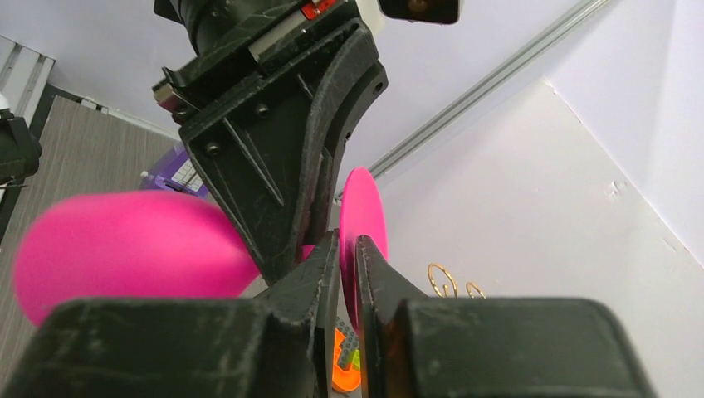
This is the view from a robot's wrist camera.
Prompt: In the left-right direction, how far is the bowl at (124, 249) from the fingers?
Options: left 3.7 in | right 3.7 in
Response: left 3.7 in

